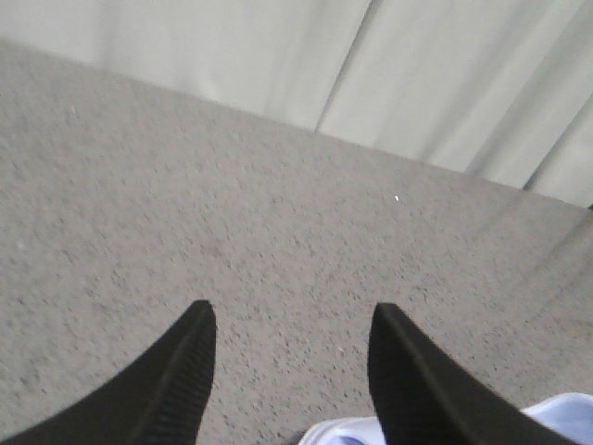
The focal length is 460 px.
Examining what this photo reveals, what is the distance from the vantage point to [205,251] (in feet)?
1.13

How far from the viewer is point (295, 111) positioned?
1.827 ft

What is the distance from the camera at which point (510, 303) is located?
1.557 ft

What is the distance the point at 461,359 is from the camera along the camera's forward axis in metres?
0.38

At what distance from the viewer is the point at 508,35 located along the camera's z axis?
0.57m

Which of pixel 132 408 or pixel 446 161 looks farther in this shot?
pixel 446 161

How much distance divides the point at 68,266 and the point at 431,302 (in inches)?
11.84

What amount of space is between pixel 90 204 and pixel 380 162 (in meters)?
0.37

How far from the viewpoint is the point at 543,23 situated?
549mm

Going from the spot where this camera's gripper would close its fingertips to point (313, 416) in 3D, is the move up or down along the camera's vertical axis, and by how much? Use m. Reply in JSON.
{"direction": "down", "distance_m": 0.097}

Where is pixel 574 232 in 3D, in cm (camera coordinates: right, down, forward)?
(42.4, 4.3, 70.4)

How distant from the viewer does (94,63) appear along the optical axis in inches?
18.47

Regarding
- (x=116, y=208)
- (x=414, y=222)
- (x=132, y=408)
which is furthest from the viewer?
(x=414, y=222)

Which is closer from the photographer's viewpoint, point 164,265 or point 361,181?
point 164,265

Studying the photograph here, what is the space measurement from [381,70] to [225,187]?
0.25m

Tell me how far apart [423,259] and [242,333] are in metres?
0.23

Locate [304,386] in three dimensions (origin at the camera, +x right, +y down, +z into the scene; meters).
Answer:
(0.005, 0.117, 0.294)

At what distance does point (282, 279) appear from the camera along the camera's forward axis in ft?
1.17

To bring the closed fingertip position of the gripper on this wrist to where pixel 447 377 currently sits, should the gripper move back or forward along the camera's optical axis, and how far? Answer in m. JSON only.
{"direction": "back", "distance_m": 0.035}

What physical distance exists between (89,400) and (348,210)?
0.41 m

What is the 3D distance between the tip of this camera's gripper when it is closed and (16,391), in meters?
0.18

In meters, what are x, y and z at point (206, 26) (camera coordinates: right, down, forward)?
(-0.093, -0.182, 0.473)

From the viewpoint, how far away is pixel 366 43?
51.4 cm

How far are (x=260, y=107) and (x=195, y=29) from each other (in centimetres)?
11.2

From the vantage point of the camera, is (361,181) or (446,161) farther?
(446,161)

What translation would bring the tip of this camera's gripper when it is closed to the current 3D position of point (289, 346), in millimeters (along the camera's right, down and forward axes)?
(-5, 64, 196)

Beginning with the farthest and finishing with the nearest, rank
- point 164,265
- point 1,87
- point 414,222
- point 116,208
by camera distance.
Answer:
point 414,222 > point 1,87 > point 116,208 > point 164,265
